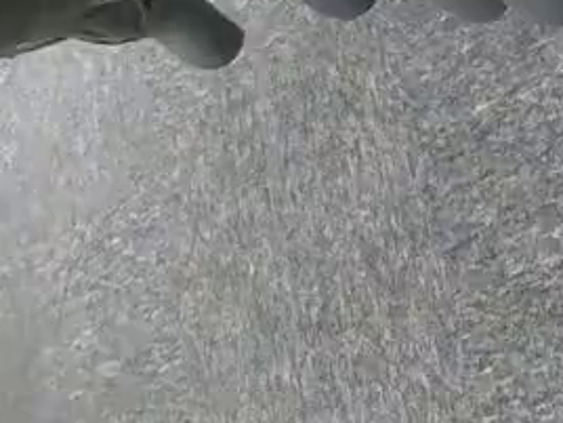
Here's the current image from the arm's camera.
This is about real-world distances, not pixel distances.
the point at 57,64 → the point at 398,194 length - 669 millimeters.
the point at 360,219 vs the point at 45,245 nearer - The point at 360,219.
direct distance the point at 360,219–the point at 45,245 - 615 millimeters.
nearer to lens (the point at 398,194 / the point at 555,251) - The point at 555,251.
